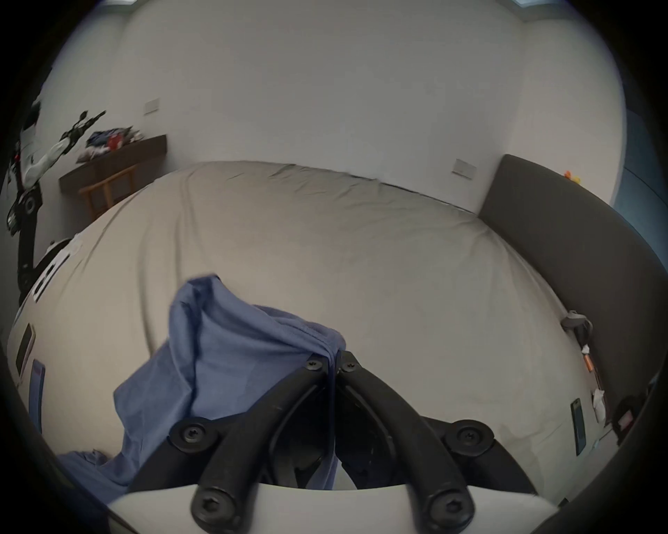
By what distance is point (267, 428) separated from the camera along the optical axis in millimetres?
47

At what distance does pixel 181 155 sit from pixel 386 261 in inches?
56.73

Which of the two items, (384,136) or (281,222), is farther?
(384,136)

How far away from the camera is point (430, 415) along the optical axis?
0.641ft

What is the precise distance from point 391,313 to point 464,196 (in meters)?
1.21

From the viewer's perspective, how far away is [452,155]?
92.7cm

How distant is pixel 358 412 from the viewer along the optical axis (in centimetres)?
6.7

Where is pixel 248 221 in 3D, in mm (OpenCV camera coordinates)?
(-226, -123, 480)

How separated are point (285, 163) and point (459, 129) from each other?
3.461 ft

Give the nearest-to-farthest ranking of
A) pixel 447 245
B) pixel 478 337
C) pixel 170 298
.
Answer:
pixel 170 298
pixel 478 337
pixel 447 245

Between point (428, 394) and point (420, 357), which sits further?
point (420, 357)

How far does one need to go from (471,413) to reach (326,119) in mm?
1232

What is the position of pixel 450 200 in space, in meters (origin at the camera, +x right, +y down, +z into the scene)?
(0.756, -0.440, 1.107)

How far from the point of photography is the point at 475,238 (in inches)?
28.10

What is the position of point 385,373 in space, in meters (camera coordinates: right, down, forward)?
(0.070, 0.145, 0.243)

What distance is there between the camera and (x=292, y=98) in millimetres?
780

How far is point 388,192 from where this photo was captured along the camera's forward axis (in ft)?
3.04

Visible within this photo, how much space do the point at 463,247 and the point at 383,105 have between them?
0.83 meters

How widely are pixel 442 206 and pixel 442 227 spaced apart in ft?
1.24

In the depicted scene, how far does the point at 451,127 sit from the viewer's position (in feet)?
2.69

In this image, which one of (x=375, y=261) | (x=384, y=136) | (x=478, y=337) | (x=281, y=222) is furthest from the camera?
(x=384, y=136)

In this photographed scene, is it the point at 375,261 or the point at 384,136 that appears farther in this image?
the point at 384,136

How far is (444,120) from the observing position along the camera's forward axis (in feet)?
2.62
